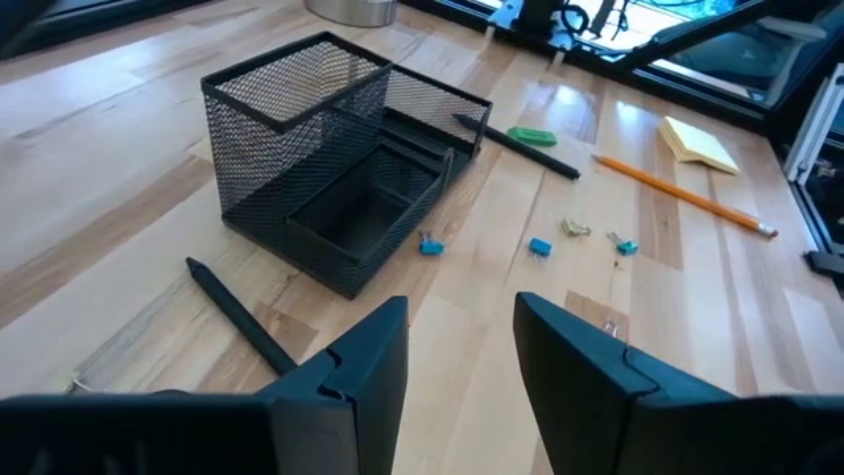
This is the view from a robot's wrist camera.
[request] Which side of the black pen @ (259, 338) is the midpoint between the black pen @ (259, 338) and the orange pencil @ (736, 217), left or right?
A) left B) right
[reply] B
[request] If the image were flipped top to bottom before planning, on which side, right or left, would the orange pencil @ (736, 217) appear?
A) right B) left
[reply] A
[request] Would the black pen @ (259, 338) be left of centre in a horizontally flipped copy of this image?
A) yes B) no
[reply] B
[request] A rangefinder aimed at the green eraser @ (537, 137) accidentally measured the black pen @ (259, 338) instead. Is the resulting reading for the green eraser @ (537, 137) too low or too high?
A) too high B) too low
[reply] B
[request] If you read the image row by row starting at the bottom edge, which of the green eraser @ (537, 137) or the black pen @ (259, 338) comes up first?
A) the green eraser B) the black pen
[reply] B
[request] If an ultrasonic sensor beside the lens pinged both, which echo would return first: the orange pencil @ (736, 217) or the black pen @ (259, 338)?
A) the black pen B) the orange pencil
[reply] A
